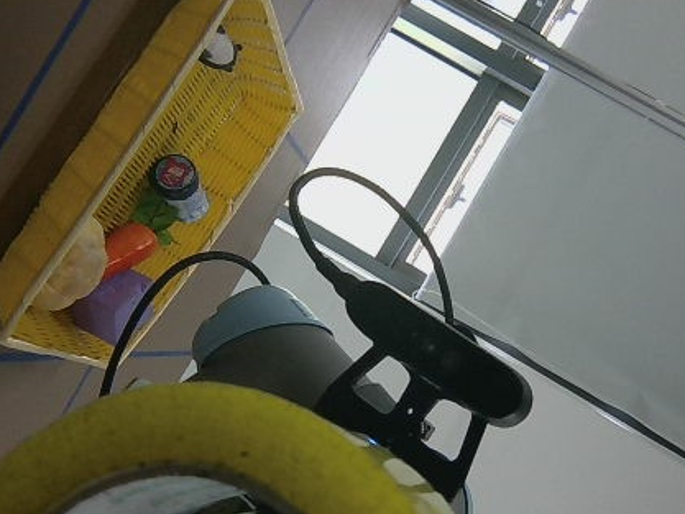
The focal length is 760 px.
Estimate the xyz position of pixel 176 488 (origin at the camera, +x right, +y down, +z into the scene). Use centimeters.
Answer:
(-3.7, 5.2, 17.0)

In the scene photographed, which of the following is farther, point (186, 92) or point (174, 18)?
point (186, 92)

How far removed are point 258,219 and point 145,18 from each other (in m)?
0.622

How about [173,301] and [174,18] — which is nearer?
[174,18]

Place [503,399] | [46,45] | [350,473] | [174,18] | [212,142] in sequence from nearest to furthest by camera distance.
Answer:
[350,473], [503,399], [46,45], [174,18], [212,142]

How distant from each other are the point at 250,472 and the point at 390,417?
19.1 cm

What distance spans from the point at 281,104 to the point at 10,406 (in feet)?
1.519

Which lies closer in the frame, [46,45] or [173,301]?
[46,45]

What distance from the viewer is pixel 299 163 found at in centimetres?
134.5

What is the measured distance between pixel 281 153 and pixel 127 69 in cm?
52.5

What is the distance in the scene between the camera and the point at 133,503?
0.547ft

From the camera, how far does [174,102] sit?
816mm

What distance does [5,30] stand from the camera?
55.3 cm

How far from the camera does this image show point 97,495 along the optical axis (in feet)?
0.498

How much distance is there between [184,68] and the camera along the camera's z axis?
2.216 feet

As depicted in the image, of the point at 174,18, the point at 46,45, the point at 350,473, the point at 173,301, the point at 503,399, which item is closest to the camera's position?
the point at 350,473

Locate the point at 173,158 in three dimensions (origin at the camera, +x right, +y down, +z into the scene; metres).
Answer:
(-0.180, -0.104, 0.836)

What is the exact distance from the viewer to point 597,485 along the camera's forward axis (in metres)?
2.440

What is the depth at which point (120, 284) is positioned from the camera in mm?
817

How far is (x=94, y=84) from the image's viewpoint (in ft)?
2.231

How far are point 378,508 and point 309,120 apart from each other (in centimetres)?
116.7

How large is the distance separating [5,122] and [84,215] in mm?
93

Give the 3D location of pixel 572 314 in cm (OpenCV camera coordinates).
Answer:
(77.5, 19.3, 252.1)
